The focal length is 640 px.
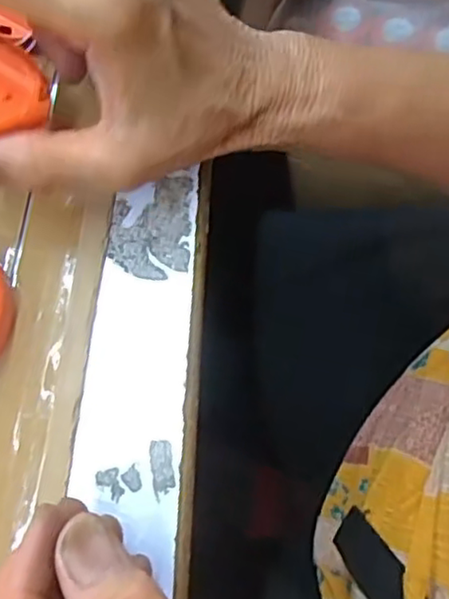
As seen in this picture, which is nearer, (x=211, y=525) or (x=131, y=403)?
(x=131, y=403)

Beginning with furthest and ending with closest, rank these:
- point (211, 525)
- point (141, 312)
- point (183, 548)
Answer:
point (211, 525) → point (141, 312) → point (183, 548)

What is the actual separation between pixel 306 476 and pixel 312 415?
0.036 m

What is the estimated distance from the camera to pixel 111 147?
0.235 metres

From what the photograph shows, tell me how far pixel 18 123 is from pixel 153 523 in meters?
0.163

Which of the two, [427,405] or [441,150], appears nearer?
[441,150]

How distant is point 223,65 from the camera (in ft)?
0.788

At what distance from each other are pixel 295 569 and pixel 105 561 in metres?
0.224

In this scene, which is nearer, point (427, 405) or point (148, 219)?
point (148, 219)

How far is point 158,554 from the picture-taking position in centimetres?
23.9

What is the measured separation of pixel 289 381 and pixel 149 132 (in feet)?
0.748

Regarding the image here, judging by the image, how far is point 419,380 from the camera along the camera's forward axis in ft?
1.209

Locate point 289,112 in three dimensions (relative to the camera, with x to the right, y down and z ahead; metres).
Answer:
(0.027, -0.077, 0.260)

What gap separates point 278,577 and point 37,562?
0.745 feet

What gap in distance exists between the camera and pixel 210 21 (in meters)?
0.241

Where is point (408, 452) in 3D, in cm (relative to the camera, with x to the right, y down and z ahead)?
(9.3, 7.7, 34.1)

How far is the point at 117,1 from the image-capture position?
0.677ft

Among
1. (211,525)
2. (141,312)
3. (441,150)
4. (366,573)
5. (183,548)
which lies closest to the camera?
(183,548)

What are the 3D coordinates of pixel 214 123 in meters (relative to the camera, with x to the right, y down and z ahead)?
(-0.004, -0.069, 0.244)

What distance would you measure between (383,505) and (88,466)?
0.541 feet

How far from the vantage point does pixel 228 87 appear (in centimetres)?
24.2

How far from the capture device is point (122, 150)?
0.235 m

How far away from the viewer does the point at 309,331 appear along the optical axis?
0.417m
